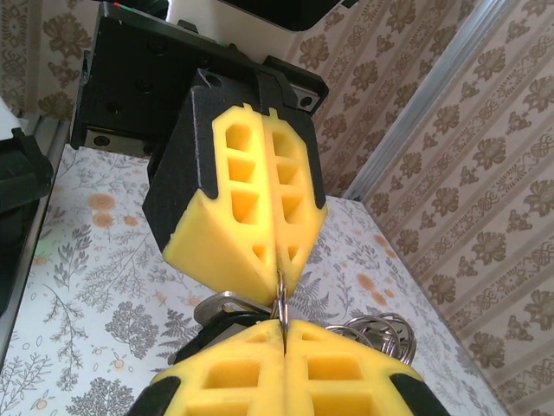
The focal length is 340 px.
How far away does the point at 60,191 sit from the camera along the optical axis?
503 millimetres

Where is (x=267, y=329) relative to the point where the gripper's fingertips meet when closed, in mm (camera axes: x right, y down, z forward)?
(-4, -6, -10)

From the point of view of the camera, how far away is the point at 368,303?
2.043 ft

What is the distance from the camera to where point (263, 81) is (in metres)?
0.128

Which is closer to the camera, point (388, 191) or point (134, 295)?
point (134, 295)

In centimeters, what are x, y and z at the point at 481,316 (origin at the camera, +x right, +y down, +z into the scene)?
(40.0, 21.5, 66.1)

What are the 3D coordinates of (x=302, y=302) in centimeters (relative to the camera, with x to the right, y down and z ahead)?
(3.8, 15.4, 55.2)

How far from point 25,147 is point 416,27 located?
2.427 ft

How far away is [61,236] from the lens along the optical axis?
1.473 feet

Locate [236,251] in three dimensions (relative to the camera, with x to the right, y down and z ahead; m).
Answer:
(-0.012, 0.013, 0.097)

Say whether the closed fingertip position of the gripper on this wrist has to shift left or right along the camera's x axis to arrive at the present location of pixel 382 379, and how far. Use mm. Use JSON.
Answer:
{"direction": "right", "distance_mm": 18}

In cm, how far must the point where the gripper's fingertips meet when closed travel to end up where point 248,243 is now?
2.8

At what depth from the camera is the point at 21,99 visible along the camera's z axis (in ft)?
1.934

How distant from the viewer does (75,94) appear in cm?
60.9

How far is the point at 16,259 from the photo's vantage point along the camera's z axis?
15.53 inches

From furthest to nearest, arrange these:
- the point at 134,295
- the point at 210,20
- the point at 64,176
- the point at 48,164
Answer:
the point at 64,176 → the point at 134,295 → the point at 48,164 → the point at 210,20

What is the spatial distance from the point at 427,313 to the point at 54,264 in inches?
25.65

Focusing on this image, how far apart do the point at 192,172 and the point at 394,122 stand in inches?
33.89

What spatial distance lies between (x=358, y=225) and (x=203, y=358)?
790 millimetres

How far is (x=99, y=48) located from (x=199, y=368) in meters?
0.099

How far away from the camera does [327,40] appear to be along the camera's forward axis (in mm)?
678

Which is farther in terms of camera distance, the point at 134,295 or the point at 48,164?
the point at 134,295

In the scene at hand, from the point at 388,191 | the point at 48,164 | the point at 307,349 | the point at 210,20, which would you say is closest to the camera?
the point at 307,349

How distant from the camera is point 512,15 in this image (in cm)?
68.4

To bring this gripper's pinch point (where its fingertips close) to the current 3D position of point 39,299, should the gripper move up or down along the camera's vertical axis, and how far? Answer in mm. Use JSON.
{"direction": "down", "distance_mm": 68}

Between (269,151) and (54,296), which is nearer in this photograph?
(269,151)

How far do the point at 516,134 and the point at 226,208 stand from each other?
747 mm
